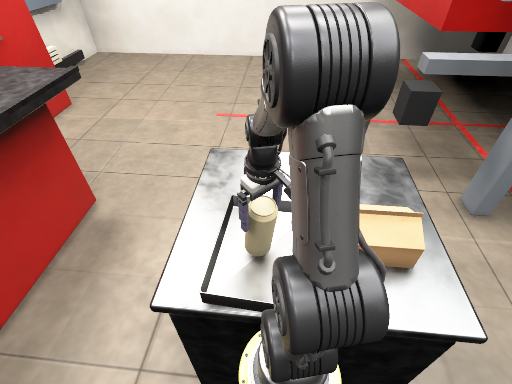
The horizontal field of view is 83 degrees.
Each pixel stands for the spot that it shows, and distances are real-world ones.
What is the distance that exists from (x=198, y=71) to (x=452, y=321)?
411.8cm

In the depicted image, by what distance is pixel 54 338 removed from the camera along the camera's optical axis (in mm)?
1382

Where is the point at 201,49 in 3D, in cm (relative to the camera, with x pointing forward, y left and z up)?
(453.9, 86.0, 224.9)

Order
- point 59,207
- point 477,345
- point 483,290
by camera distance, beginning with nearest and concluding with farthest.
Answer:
point 477,345
point 483,290
point 59,207

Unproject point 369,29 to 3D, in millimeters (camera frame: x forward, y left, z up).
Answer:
(166, -65, 94)

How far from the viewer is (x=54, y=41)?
384.7 cm

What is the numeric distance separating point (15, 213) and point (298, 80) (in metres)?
1.788

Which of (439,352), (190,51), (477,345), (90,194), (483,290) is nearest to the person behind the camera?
(439,352)

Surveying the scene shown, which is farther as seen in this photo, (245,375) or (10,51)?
(10,51)

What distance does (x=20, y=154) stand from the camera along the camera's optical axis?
145.5 centimetres

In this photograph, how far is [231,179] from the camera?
0.990 m

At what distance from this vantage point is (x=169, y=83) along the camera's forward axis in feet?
12.183

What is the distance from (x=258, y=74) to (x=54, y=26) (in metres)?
2.786

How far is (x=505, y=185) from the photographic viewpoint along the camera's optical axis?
1754 mm

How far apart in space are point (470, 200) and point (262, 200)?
6.365 feet

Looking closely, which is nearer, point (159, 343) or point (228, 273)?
point (228, 273)

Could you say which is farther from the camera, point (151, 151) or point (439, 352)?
point (151, 151)

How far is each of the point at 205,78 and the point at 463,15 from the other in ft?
9.367

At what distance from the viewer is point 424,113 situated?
2.230m

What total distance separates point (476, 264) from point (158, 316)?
1.798 meters

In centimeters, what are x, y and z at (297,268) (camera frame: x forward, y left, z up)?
(23.1, -3.3, -6.1)

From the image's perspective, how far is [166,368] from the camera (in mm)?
1283

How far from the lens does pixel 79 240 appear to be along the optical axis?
1.823 meters
